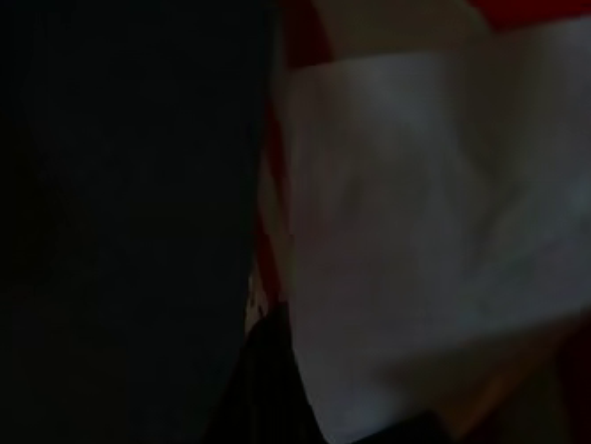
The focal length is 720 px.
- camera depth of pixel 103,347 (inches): 30.1
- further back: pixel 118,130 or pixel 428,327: pixel 118,130
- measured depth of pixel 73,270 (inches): 28.3
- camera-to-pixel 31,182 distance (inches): 26.3
